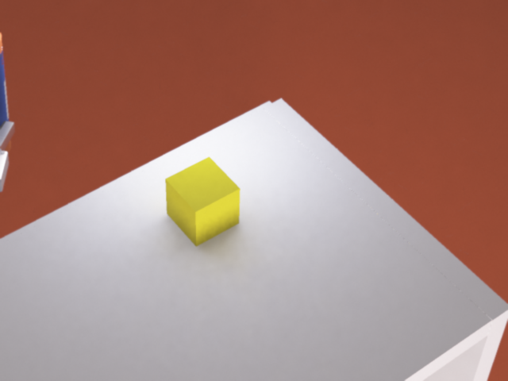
**Need to know if the cube at 202,201 is further from the camera than pixel 246,47. Write 1 for yes and 0 for no.**
0

**How far away from the viewer does pixel 37,213 sit? (Unit: m)**
2.49 m

**Farther one, pixel 465,281 or pixel 373,138?**
pixel 373,138

**Which one's nearer, pixel 129,160 or pixel 479,325?**
pixel 479,325

**Roughly how far is the cube at 202,201 from pixel 129,160 in the actual scene? (Unit: m)**
1.87 m

**Work out how far pixel 386,282 is from the camera's viewpoint. (Unit: m)**
0.75 m

**need distance pixel 37,213 to pixel 373,138
(Unit: m)**
0.80 m

